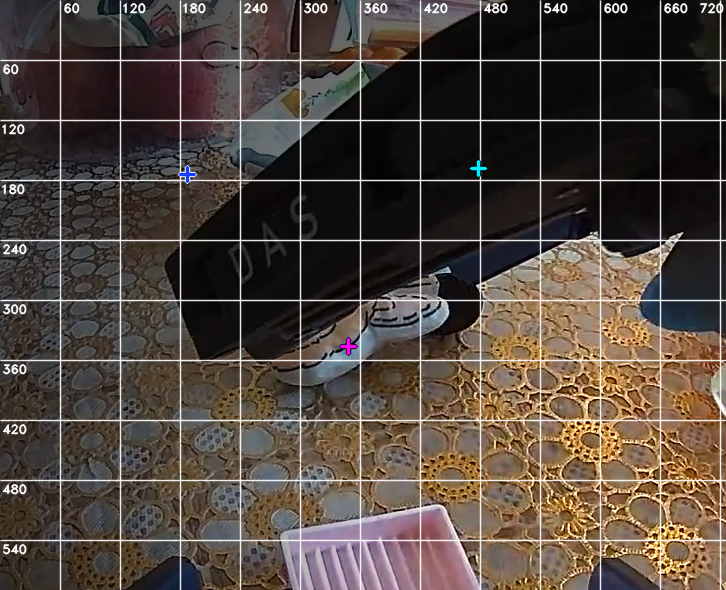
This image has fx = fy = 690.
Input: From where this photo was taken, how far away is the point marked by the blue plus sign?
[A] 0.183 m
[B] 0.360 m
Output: B
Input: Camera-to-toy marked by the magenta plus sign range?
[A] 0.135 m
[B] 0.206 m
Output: B
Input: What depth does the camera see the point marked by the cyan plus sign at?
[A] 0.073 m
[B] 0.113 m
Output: A
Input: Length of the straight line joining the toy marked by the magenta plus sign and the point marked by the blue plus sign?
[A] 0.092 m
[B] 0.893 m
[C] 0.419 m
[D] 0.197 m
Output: D
